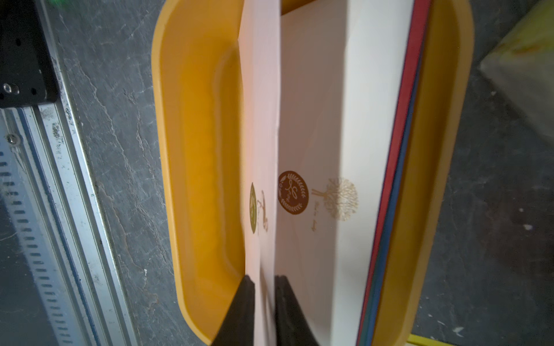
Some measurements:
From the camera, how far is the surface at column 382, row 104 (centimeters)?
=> 9.0 cm.
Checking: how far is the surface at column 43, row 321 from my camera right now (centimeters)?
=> 27.3 cm.
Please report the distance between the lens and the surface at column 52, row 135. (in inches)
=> 8.1 in.
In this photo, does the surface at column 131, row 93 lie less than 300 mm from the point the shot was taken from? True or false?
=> True.
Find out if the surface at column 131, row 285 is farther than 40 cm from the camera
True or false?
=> False.
